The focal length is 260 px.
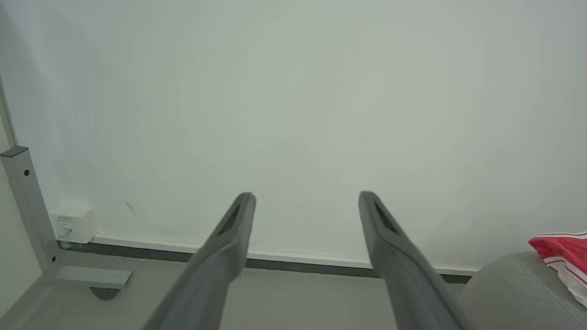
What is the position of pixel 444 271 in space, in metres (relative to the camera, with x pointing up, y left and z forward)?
(-0.358, -0.508, 0.818)

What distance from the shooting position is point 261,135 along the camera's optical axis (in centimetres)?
62.7

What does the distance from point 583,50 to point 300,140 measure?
2.312 ft

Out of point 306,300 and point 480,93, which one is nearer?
point 480,93

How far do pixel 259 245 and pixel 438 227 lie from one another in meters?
0.55

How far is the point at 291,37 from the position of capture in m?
0.55

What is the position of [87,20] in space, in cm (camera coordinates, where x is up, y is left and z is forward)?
(29.2, 41.4, 52.1)

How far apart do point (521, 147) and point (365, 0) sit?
1.853 ft

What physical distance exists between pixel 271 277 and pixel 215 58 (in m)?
0.62

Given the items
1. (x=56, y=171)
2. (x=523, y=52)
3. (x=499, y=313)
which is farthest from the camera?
(x=56, y=171)

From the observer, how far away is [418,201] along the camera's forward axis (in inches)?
28.30

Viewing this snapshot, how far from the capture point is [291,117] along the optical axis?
612 mm

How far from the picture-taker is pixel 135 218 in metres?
0.71

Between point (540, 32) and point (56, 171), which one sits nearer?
point (540, 32)

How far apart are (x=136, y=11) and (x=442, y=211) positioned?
899 mm

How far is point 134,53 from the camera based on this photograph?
21.59 inches

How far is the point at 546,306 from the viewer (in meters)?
0.42

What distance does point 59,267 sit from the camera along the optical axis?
58.9cm

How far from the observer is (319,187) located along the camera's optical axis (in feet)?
2.26

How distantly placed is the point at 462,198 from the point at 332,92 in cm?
49.7

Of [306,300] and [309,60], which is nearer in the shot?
[309,60]

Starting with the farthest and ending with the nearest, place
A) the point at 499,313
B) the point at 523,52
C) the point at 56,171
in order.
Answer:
the point at 56,171
the point at 523,52
the point at 499,313

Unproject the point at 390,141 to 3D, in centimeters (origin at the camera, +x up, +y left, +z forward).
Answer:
(6.0, -24.4, 64.4)
